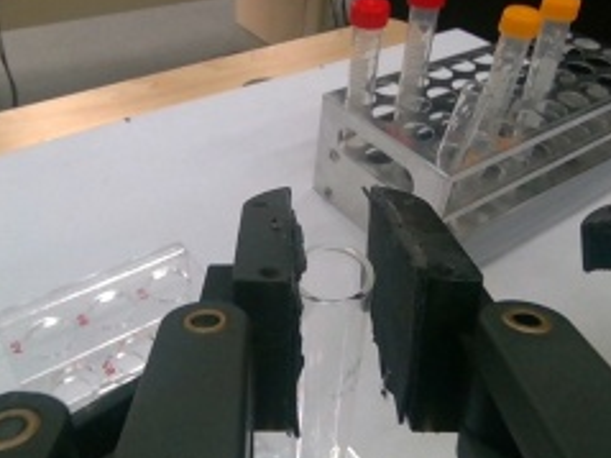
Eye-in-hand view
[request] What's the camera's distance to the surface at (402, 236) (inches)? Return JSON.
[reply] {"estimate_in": 3.6}
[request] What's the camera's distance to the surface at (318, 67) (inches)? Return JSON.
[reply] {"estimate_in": 21.2}
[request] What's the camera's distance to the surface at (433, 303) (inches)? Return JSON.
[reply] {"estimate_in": 3.1}
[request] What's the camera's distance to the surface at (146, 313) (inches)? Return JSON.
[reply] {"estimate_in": 8.2}
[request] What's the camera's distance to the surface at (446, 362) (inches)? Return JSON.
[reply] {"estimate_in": 3.2}
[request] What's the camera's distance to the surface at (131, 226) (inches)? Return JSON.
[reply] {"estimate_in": 13.6}
